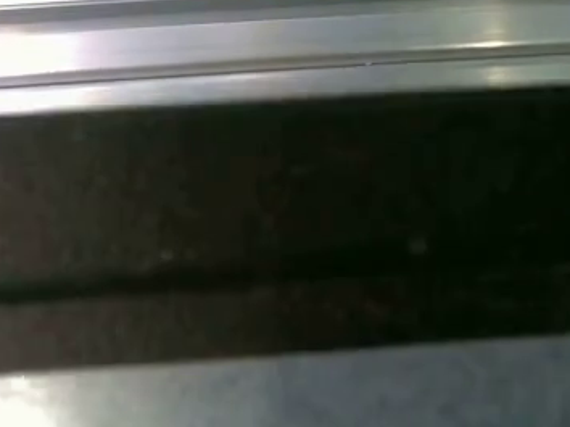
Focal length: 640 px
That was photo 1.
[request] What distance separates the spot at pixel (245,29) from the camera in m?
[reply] 0.213 m.
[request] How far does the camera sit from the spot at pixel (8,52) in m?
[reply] 0.213 m.
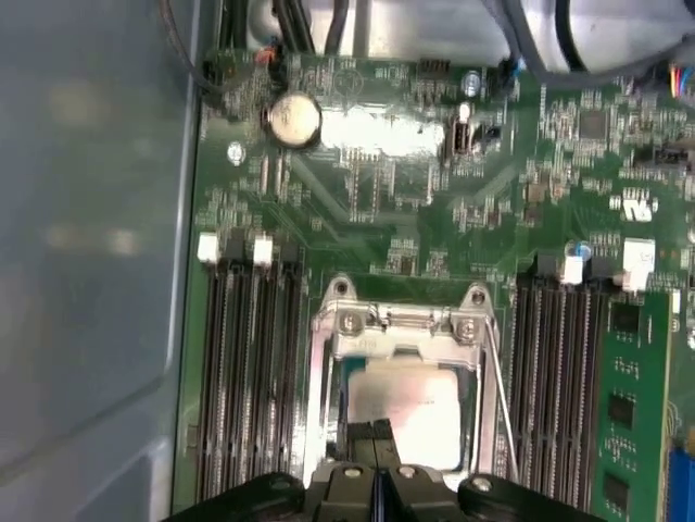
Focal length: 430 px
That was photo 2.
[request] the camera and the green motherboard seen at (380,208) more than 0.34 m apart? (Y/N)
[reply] N.
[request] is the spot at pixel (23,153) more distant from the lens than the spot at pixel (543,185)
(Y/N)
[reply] N.
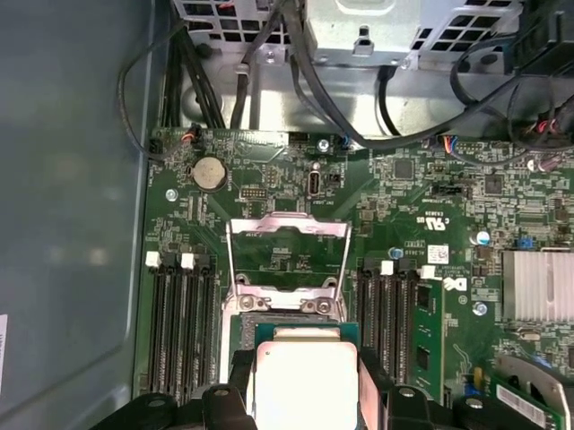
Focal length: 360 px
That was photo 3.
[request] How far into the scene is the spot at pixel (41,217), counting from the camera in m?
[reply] 0.133 m.
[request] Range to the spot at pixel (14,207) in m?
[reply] 0.118 m.
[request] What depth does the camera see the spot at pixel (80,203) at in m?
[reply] 0.158 m.
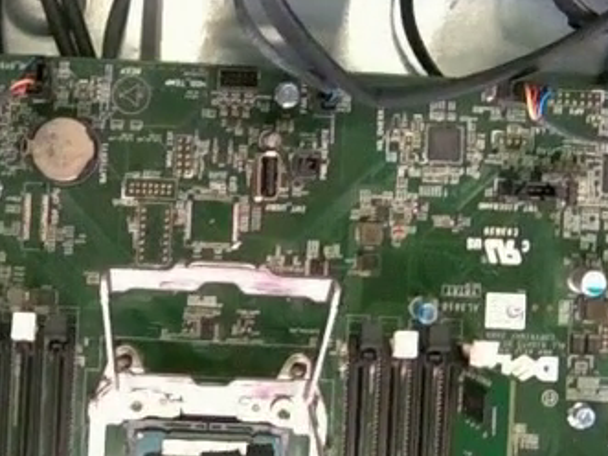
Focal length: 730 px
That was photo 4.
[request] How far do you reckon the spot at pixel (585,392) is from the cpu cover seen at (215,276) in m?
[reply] 0.126 m.
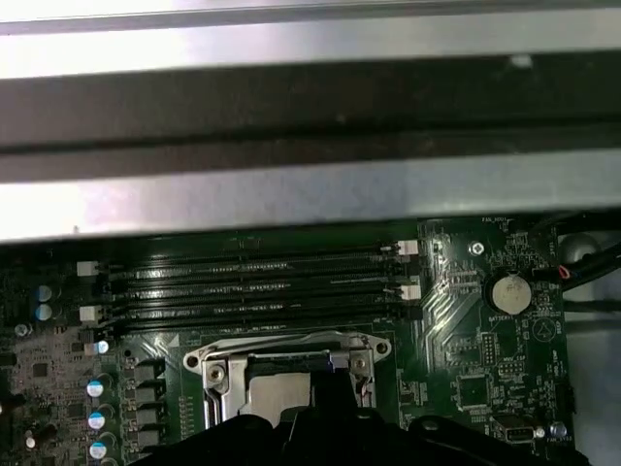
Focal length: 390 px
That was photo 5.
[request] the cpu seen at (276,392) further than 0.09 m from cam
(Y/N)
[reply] Y.
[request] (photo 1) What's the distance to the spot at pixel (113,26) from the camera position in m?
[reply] 0.213 m.
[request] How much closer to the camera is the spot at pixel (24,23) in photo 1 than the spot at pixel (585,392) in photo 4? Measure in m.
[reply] 0.042 m.
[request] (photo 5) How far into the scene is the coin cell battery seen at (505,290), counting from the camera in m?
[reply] 0.190 m.
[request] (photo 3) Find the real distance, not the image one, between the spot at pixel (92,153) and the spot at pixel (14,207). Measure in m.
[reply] 0.055 m.
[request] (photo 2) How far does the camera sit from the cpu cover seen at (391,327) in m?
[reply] 0.170 m.
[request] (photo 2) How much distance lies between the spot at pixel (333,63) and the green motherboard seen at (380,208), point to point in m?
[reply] 0.063 m.
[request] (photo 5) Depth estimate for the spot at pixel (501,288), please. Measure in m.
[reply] 0.190 m.
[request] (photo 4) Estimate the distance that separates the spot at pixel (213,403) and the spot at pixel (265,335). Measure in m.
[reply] 0.027 m.
